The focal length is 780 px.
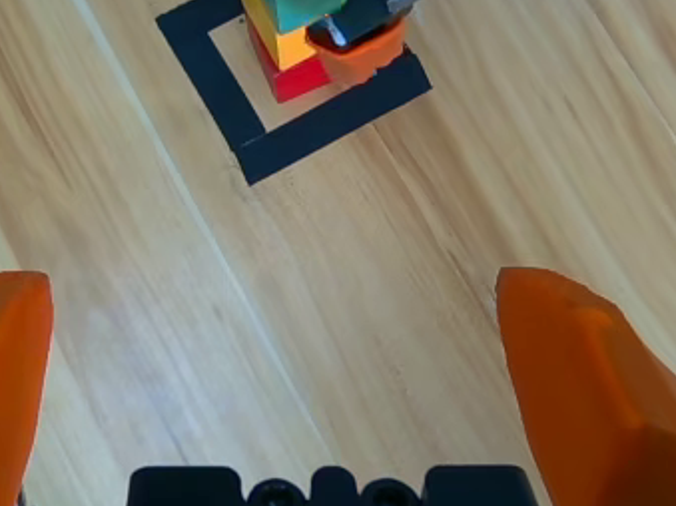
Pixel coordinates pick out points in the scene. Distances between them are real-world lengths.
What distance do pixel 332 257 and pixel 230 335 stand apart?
0.202 ft

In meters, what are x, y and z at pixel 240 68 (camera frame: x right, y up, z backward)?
(-0.050, 0.093, -0.391)

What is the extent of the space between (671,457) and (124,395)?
300 mm

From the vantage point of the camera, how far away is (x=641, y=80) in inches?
15.60

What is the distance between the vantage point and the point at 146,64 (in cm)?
39.0

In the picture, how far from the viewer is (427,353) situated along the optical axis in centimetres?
37.4

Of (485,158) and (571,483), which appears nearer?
(571,483)

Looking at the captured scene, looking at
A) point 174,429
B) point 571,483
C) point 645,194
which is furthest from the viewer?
point 645,194

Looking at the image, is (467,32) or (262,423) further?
(467,32)

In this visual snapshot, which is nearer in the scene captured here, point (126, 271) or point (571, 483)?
point (571, 483)

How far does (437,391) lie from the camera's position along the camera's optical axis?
0.372 meters

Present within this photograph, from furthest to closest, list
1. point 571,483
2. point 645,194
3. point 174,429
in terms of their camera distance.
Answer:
point 645,194 > point 174,429 > point 571,483

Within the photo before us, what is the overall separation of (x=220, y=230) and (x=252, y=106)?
0.211ft

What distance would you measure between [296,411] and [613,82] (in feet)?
0.724

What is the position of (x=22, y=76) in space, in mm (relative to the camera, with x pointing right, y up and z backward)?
(-162, 91, -387)

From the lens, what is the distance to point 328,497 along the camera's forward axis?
81mm

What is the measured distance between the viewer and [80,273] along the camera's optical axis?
37.3 cm

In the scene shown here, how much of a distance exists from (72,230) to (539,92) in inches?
9.41

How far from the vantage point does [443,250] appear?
38.2 cm

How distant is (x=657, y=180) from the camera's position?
1.278 feet

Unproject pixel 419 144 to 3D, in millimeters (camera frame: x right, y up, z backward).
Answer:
(39, 53, -389)

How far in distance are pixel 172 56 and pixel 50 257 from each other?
0.119m

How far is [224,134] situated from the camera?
386mm
